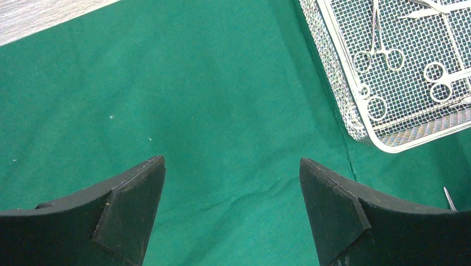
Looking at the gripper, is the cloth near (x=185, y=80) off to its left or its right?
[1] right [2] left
2
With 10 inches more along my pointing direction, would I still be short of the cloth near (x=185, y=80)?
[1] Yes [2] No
2
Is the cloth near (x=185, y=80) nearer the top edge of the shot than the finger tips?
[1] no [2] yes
2
